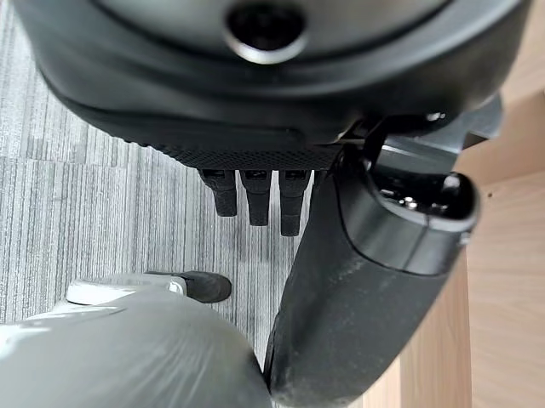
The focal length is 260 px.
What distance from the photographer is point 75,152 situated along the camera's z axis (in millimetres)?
536

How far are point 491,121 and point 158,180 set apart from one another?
601 mm

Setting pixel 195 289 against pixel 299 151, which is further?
pixel 195 289

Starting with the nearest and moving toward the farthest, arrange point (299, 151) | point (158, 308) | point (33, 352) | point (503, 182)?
point (299, 151)
point (33, 352)
point (158, 308)
point (503, 182)

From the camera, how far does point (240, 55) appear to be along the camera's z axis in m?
0.046

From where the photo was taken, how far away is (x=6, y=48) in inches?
20.52

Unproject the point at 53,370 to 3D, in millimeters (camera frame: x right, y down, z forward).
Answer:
(-91, 63, 101)

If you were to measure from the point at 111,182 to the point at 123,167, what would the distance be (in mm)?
40

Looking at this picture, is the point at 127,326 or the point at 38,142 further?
the point at 38,142

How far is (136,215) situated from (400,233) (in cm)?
59.6

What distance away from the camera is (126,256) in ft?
1.752

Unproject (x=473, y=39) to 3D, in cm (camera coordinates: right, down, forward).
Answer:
(3.2, -2.9, 4.2)

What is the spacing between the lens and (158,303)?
0.157m

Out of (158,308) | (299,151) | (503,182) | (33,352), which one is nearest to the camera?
(299,151)

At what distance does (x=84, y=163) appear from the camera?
0.538 m

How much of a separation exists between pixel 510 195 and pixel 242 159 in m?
0.577

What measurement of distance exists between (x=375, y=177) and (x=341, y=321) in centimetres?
3.8

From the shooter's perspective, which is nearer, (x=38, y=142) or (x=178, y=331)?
(x=178, y=331)

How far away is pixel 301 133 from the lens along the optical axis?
62 millimetres

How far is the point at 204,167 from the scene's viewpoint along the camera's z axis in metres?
0.112

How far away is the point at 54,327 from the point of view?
0.127 metres

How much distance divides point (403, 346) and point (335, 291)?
0.027 meters

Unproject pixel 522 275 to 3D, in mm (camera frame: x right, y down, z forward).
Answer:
(433, 114, 463)
